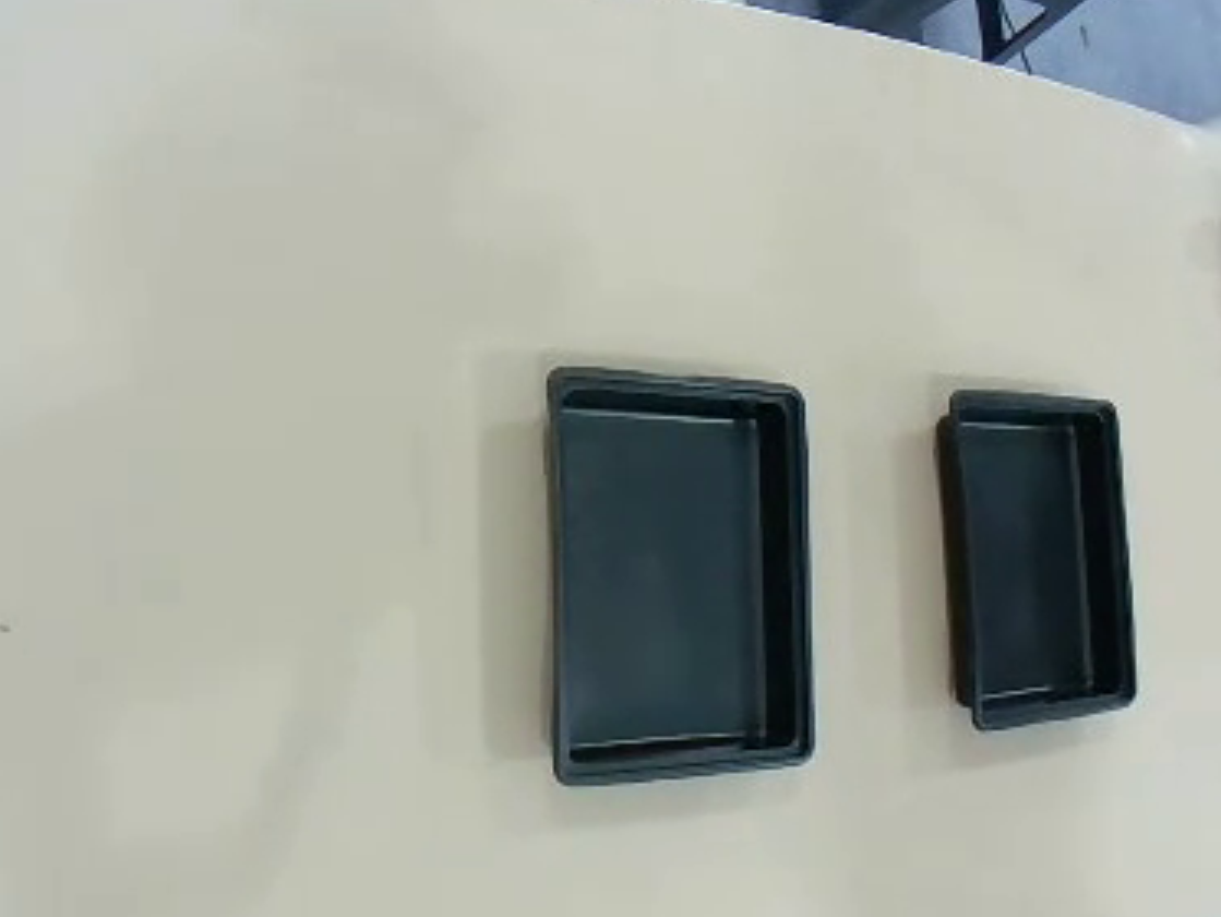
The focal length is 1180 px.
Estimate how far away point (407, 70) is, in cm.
52.2
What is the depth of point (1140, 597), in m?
0.737
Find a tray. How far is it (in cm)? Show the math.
Position in the image: (675, 473)
Edges: (678, 383), (683, 776)
Span in the image = √((683 - 678)² + (776 - 383)²) = 393 px
True span ≈ 18.8 cm
Distance from the camera = focal length × true span / span in the image = 1180 × 18.8 / 393 = 56.4 cm
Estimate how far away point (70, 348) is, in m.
0.457
